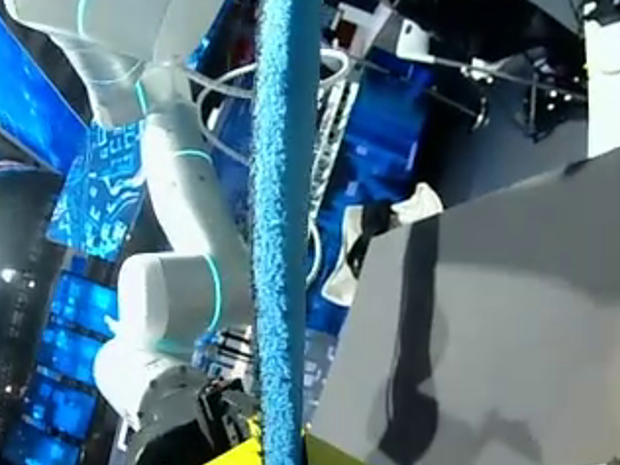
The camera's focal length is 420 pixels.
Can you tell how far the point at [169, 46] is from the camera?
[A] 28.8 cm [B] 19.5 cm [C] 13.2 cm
[A] 28.8 cm
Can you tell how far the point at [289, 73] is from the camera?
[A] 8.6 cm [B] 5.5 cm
[B] 5.5 cm
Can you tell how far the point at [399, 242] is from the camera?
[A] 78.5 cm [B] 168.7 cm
[A] 78.5 cm
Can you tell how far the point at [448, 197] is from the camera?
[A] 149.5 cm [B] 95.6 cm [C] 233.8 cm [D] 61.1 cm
[C] 233.8 cm
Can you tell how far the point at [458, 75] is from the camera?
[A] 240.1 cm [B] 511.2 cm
[A] 240.1 cm
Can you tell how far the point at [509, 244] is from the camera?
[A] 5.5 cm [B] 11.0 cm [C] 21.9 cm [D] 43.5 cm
[D] 43.5 cm
